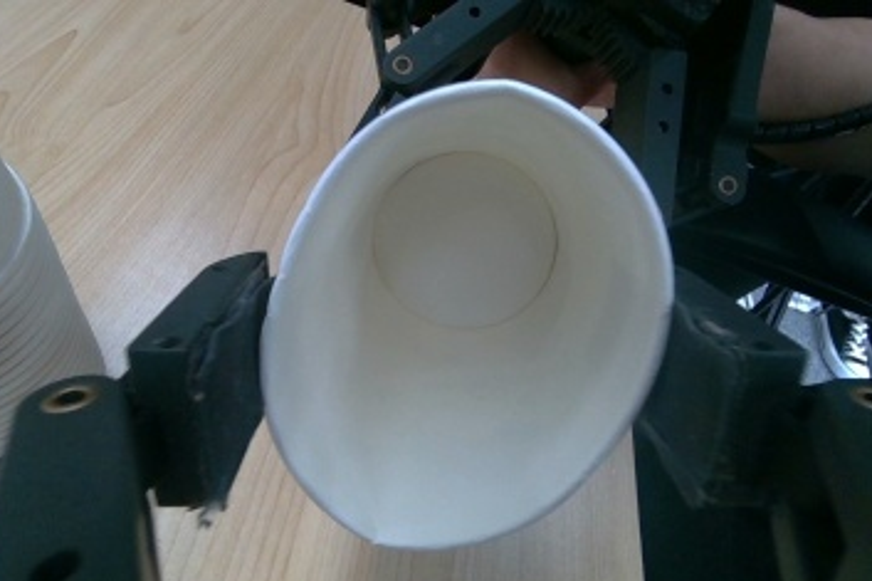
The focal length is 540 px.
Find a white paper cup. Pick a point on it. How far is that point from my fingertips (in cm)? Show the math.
Where the fingertips would meet: at (455, 306), depth: about 11.2 cm
White paper cup: at (468, 320), depth: about 16.2 cm
Ahead = object depth - fingertip depth = 16.2 - 11.2 = 5.0 cm
Right of the fingertips: about 0.8 cm
Down from the fingertips: about 0.5 cm
Straight-line distance = sqrt(ahead^2 + right^2 + down^2) = sqrt(5.0^2 + 0.8^2 + 0.5^2) = 5.1 cm
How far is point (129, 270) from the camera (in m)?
0.259
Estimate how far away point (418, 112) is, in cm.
8.6
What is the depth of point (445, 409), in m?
0.119
